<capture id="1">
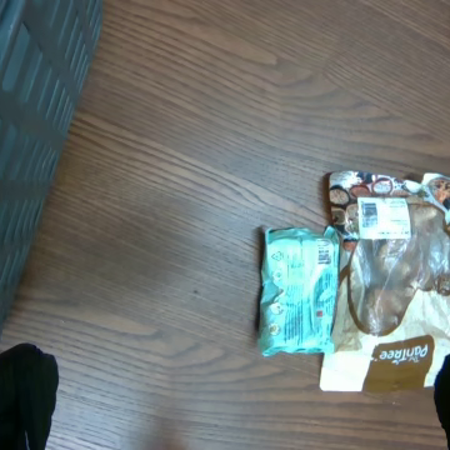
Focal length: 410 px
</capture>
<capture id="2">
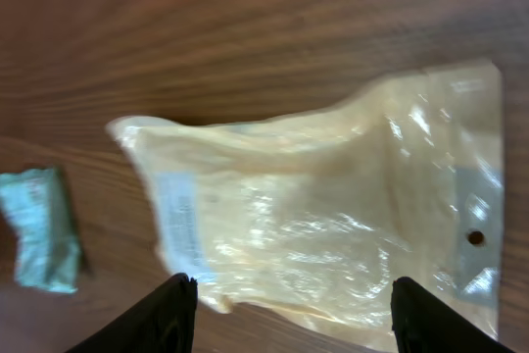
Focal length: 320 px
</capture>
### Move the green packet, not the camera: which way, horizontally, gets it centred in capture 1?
Left

